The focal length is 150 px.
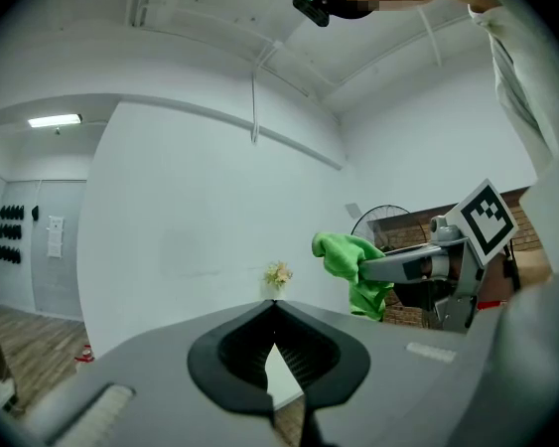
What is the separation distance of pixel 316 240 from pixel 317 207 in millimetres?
1286

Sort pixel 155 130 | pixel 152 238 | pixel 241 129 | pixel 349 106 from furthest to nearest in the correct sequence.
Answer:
pixel 349 106
pixel 241 129
pixel 155 130
pixel 152 238

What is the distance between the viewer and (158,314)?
527mm

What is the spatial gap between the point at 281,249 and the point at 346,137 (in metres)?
1.930

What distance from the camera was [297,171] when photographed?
51.79 inches

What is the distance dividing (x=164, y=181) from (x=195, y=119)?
510 mm

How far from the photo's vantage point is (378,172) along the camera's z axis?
1580 mm

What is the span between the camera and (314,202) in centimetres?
137.3

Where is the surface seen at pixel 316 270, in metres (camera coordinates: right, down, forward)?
(0.315, 0.399, 1.221)

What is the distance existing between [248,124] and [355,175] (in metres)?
1.444

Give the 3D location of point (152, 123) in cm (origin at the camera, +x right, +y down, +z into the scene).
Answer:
(-76.5, -63.0, 64.7)

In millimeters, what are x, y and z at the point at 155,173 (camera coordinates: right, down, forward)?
(-665, -282, 644)

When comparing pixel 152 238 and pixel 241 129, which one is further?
pixel 241 129

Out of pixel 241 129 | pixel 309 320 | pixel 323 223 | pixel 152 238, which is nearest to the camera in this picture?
pixel 309 320

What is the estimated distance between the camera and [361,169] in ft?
5.729

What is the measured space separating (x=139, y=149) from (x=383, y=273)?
110.9 cm

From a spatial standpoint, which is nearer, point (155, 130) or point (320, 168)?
point (155, 130)

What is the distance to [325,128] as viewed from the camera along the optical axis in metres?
1.738

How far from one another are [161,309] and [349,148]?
2.520 m

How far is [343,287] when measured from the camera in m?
1.423

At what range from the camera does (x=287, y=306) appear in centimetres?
9.3

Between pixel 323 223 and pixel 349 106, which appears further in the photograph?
pixel 349 106

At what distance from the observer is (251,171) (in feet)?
3.345
